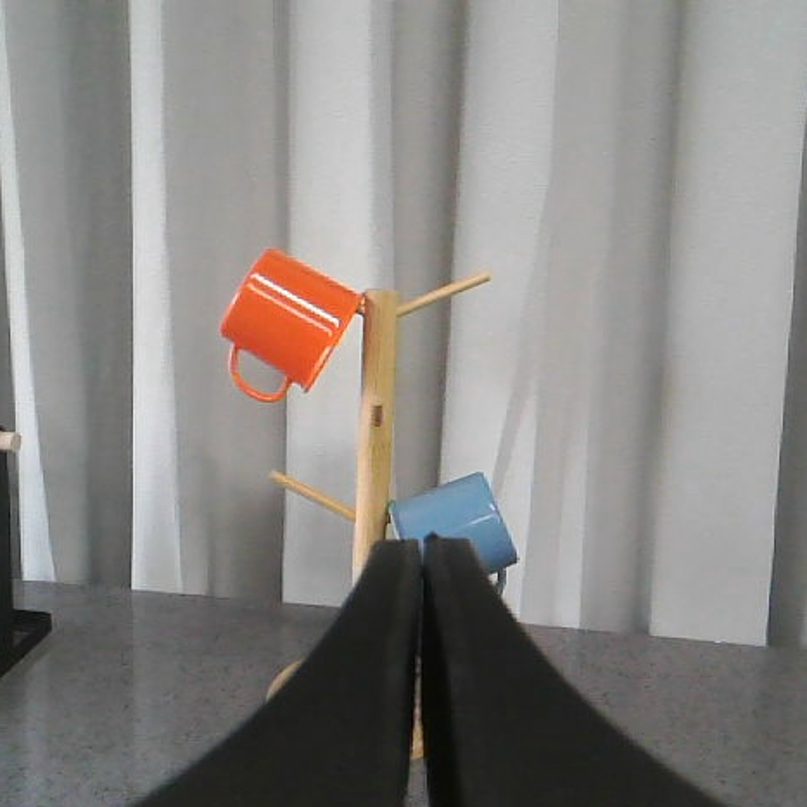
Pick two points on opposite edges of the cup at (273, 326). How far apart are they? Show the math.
Actual size ≈ 6.5 cm
Opposite edges: (232, 302), (328, 358)
Size in the image = √((328 − 232)² + (358 − 302)²) = 111 px
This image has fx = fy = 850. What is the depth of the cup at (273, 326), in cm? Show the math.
Depth = focal length × actual size ÷ size in the image = 850 × 6.5 ÷ 111 = 49.8 cm
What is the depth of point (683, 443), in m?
0.679
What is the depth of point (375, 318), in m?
0.520
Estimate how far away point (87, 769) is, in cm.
51.2
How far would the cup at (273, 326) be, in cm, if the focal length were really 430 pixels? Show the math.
Depth = focal length × actual size ÷ size in the image = 430 × 6.5 ÷ 111 = 25.2 cm
